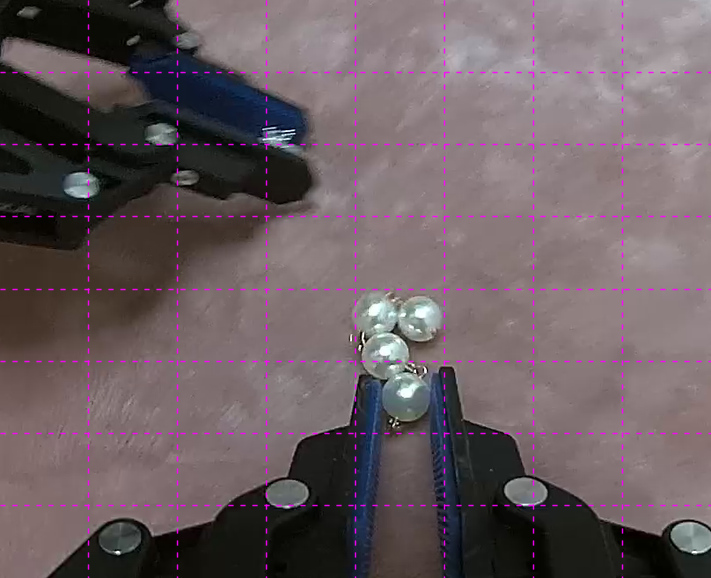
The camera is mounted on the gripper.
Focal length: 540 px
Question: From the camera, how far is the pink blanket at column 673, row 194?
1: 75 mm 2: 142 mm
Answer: 2: 142 mm

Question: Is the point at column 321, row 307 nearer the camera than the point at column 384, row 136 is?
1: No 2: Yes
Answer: 2: Yes

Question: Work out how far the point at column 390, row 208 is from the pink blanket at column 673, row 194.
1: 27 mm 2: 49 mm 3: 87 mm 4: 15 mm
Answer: 3: 87 mm

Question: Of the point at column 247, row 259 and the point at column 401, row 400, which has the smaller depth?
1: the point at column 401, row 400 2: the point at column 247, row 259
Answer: 1: the point at column 401, row 400

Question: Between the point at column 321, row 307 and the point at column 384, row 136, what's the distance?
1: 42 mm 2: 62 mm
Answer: 2: 62 mm

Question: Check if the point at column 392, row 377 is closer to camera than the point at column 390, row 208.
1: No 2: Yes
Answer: 2: Yes

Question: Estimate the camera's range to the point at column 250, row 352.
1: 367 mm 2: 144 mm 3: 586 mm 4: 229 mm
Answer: 2: 144 mm

